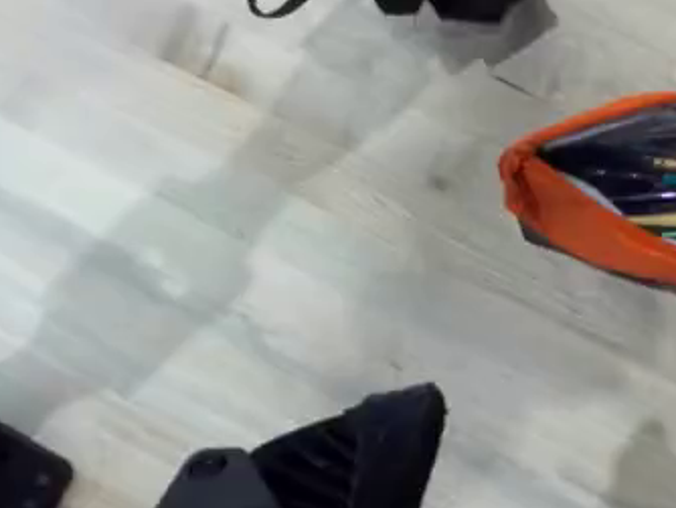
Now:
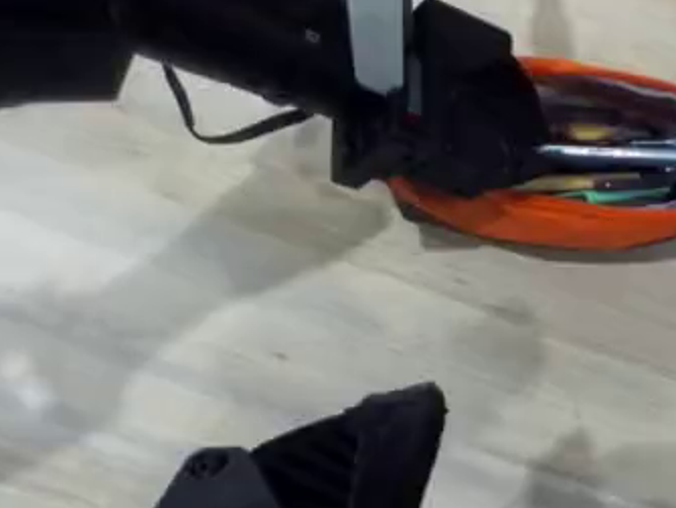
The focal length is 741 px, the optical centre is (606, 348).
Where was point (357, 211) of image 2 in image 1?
[481, 228]
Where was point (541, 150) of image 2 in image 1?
[668, 183]
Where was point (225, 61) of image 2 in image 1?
moved
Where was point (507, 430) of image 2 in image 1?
[605, 468]
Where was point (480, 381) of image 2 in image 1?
[584, 414]
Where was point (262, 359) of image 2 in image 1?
[379, 366]
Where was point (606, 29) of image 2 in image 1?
out of view
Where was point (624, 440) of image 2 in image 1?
out of view
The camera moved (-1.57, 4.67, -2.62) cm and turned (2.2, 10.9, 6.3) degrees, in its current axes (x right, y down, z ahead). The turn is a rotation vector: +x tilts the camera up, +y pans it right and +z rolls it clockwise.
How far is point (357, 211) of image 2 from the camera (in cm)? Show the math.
Match in image 1: (481, 228)
Lens distortion: small
Corrected for the turn = (481, 228) rotated by (-2.2, -10.9, -6.3) degrees = (319, 275)
Shift in y = 275 - 211 = 64 px
Pixels from centre = 275 - 348 = -73 px
Depth = (focal length * move down - pixels from centre * move ahead) / shift = (741 * 4.67 - (-73) * (-2.62)) / 64 = (3460.47 - 191.26) / 64 = 3269.21 / 64 = 51.1 cm
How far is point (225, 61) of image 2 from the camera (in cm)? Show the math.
Match in image 1: it moved, so can't triangulate
Depth ≈ 30.9 cm
